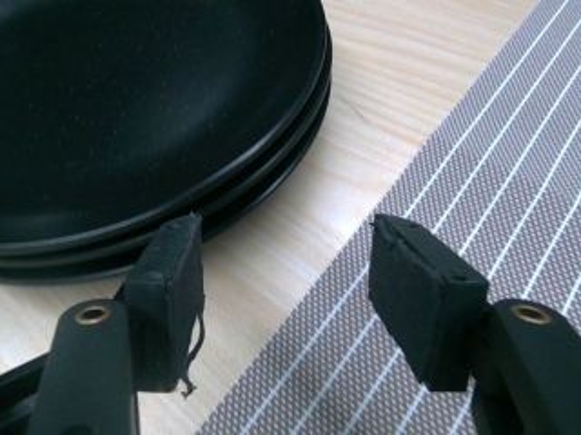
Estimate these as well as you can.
**Of the plates at 95,109 and pixel 262,368, is the latter farther from the camera?**
No

**Give the 3D distance separating pixel 567,247 and the grey striped placemat at 507,182. Use inches.**
I'd say 1.3 in.

**Please identify which of pixel 567,247 and pixel 462,96 is nearest the camera.**
Closer: pixel 567,247

